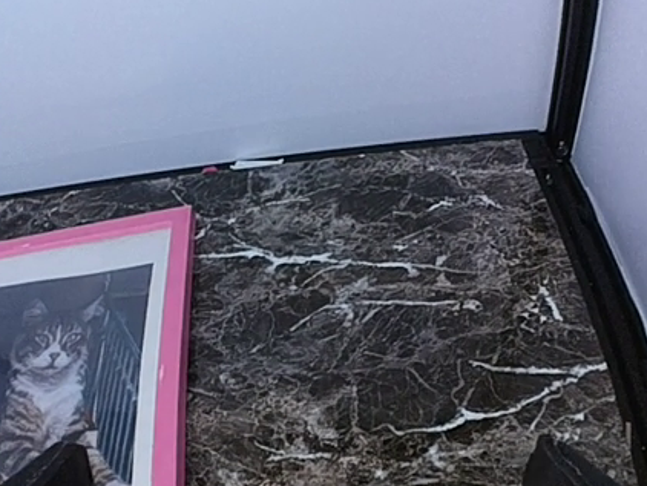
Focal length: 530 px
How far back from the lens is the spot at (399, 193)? 54.5 centimeters
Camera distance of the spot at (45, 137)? 59.9 centimeters
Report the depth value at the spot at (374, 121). 60.1 centimeters
